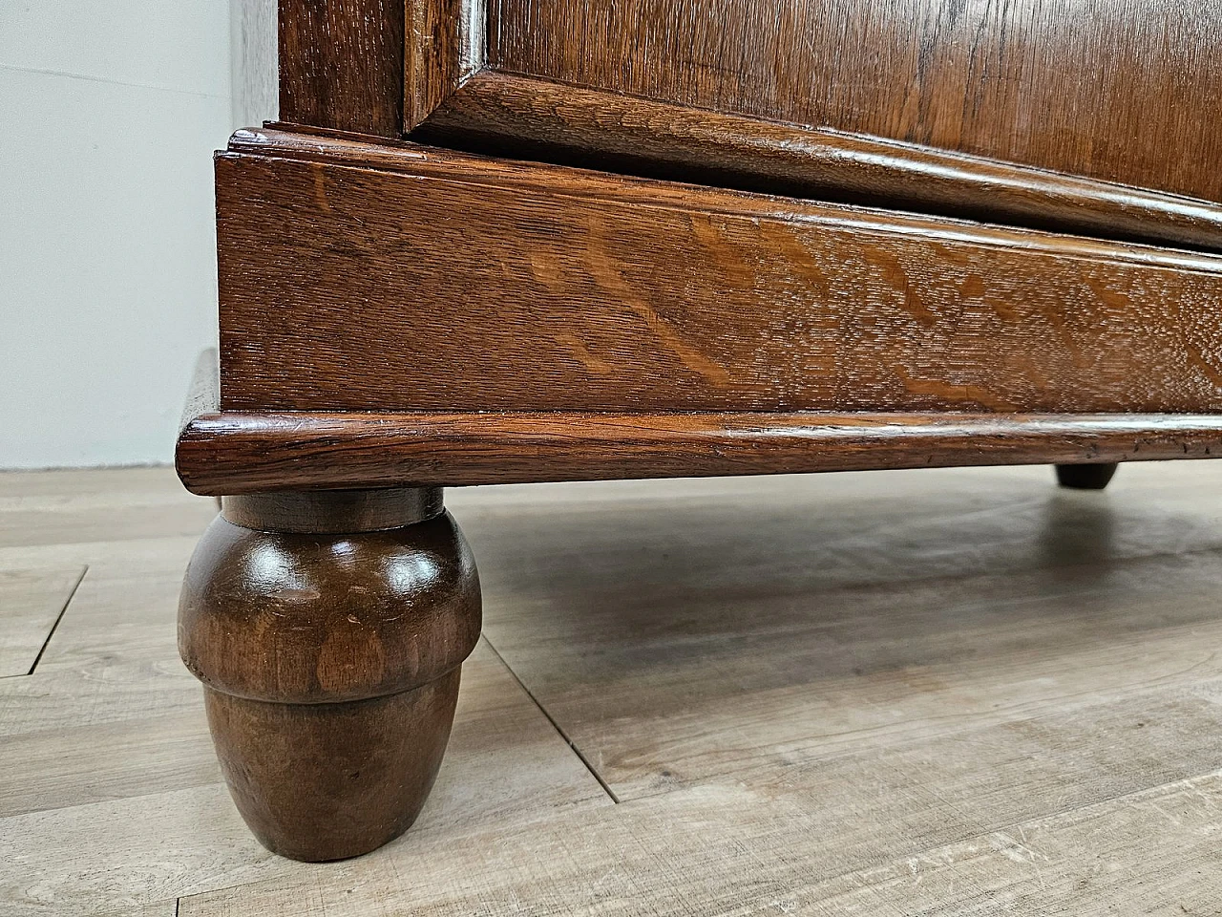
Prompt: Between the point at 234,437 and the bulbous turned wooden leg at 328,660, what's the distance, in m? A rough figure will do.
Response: Roughly 0.08 m

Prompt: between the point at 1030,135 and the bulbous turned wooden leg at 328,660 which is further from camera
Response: The point at 1030,135

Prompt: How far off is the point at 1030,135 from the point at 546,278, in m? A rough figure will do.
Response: Roughly 0.22 m

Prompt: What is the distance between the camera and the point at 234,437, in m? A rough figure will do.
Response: Roughly 0.35 m

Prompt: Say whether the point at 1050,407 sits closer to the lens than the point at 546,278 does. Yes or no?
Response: No

